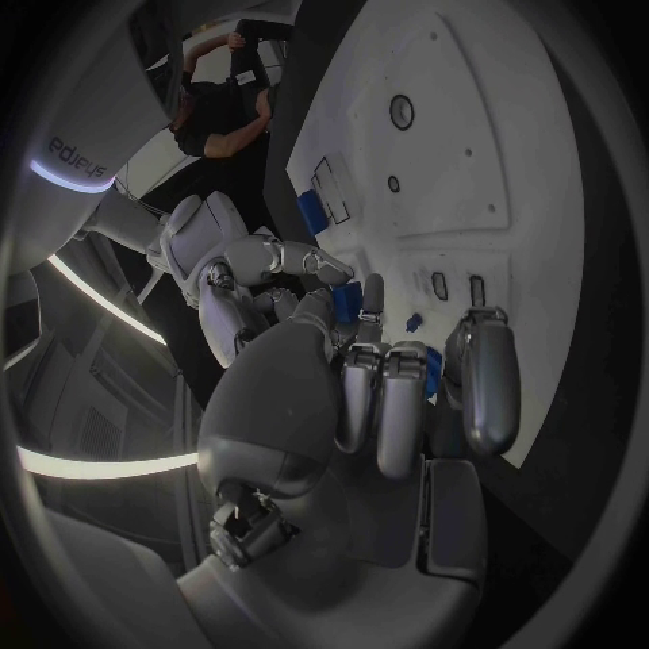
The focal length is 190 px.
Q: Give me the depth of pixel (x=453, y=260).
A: 121 millimetres
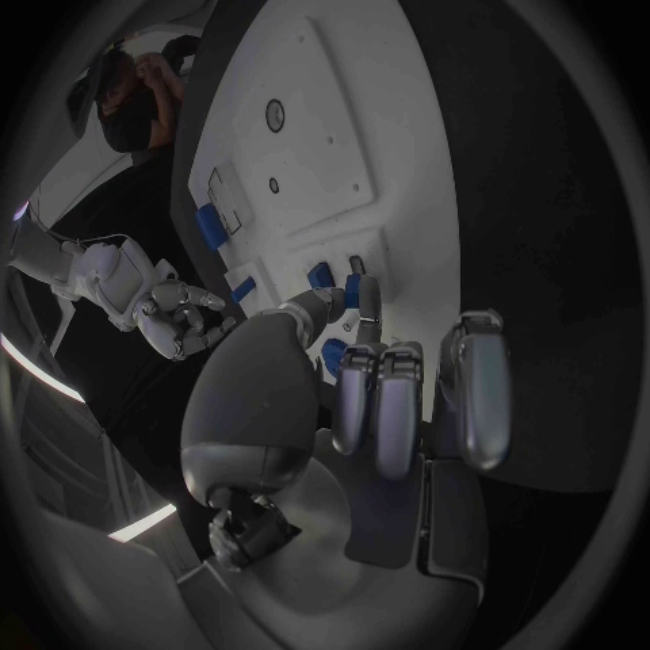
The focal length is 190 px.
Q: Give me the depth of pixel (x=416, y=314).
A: 144 millimetres
